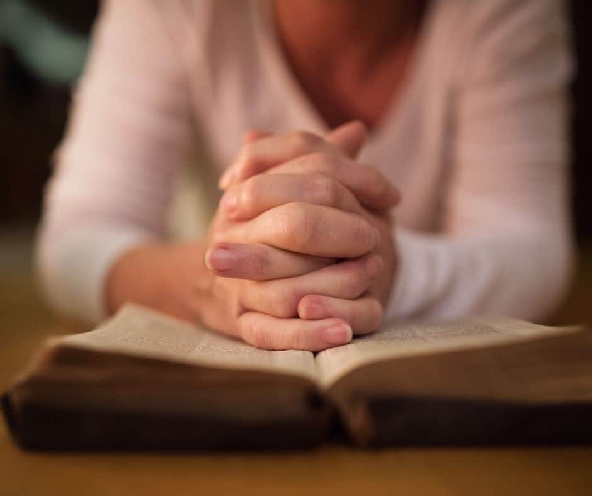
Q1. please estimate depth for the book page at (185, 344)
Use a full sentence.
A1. From the viewpoint of this photo, the book page at (185, 344) is 35.8 cm away.

